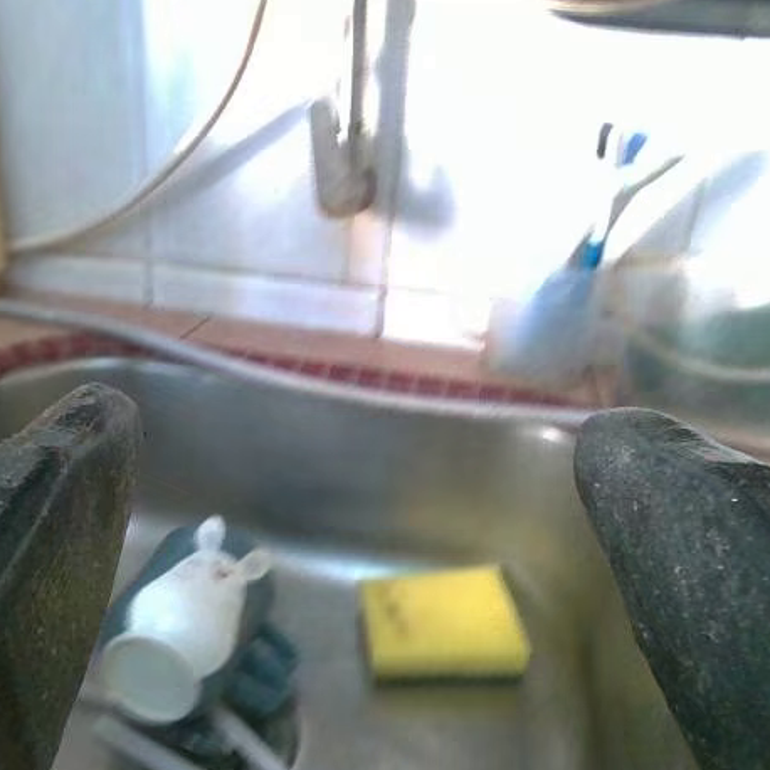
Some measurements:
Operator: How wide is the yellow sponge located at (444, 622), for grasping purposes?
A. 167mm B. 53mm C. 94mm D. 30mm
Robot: C
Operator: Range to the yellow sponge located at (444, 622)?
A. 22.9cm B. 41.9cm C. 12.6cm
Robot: B
